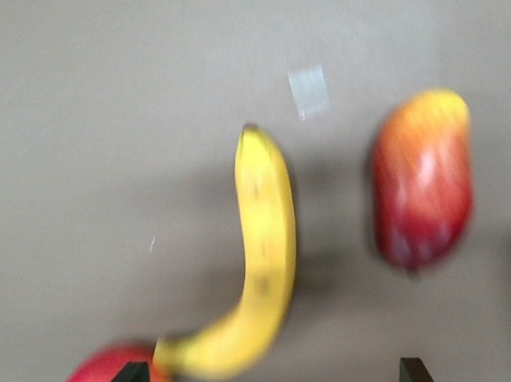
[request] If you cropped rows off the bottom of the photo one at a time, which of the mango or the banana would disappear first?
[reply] the banana
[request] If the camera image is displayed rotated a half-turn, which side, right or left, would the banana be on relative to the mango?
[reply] right
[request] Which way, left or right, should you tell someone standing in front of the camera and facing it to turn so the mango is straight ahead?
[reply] left
